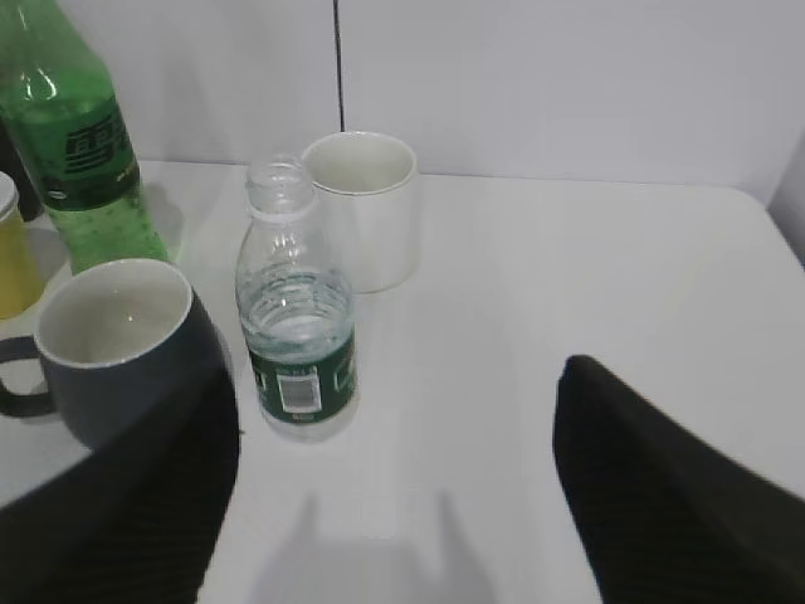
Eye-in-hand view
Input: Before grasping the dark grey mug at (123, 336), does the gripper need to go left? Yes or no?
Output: Yes.
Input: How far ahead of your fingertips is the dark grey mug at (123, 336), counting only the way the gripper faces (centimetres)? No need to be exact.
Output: 21 cm.
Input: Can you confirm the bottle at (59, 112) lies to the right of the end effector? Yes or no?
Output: No.
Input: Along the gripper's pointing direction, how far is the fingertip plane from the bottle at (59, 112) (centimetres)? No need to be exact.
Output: 23 cm.
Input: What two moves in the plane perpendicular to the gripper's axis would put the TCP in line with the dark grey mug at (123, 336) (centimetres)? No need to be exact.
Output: Left by 15 cm and down by 10 cm.
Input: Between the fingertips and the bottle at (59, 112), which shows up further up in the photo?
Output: The bottle at (59, 112).
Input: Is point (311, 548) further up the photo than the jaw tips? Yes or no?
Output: No.
